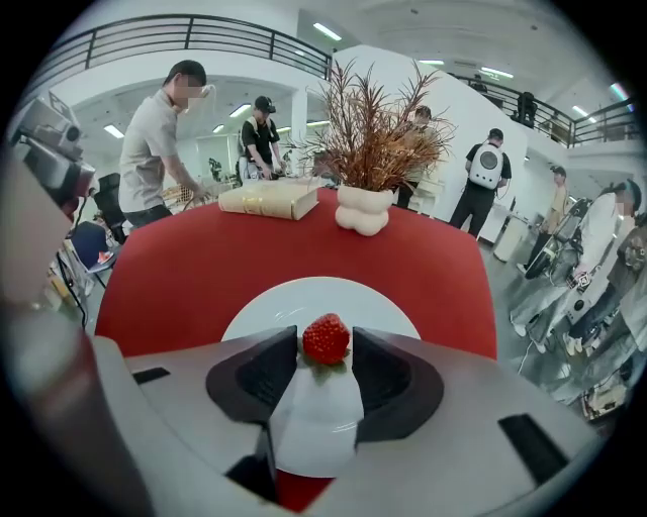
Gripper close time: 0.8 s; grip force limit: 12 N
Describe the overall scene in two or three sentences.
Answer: A gripper is positioned over a white plate on a red table, with a strawberry between its dark jaws. A thick book and a white vase of dried brownish branches sit farther back on the table. Several people are standing around in a large indoor space with white walls and a railed upper level.
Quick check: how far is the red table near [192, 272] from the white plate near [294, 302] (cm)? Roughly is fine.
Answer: Approximately 15 cm.
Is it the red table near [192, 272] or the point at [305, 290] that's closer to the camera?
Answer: I'd say the point at [305, 290].
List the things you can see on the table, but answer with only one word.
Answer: Assortment
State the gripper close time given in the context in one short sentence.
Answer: The gripper close time is 0.8 s.
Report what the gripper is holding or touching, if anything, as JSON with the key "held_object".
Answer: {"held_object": "strawberry"}
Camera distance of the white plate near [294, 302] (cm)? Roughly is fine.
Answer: I'd say 13 cm.
